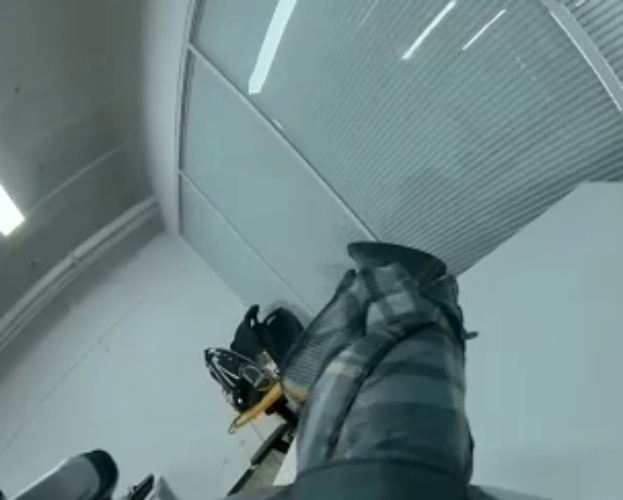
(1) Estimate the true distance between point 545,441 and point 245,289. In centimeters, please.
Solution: 276.4
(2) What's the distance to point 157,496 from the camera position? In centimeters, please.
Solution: 194.1
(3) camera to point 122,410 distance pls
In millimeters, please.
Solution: 2447
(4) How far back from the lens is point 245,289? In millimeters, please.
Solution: 2840
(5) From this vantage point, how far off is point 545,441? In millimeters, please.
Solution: 205
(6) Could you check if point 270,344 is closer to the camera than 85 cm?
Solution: nope
